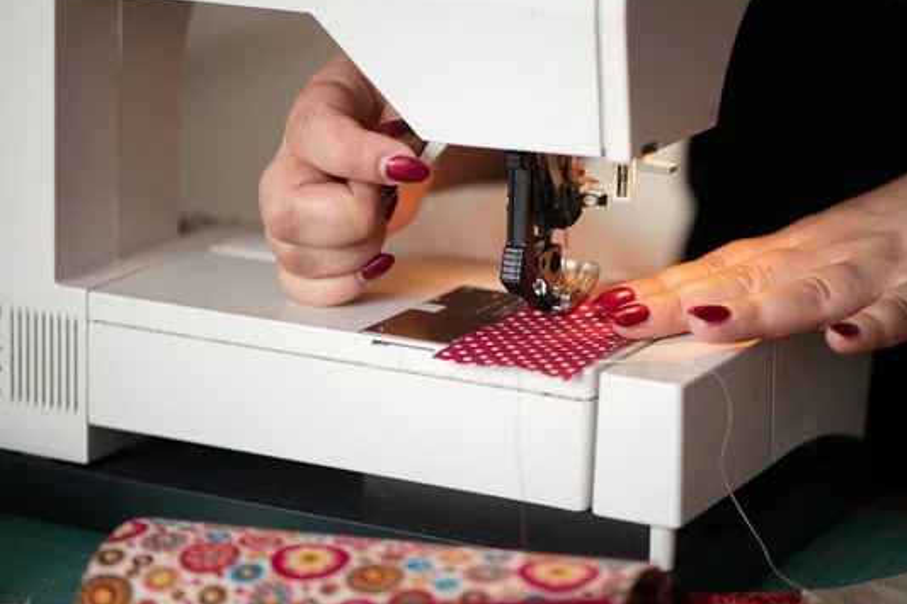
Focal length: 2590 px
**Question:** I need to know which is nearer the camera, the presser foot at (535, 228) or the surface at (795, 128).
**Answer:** the presser foot at (535, 228)

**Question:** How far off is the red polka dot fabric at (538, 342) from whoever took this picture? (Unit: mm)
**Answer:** about 865 millimeters

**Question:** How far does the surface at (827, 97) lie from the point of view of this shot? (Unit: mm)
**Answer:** about 1002 millimeters

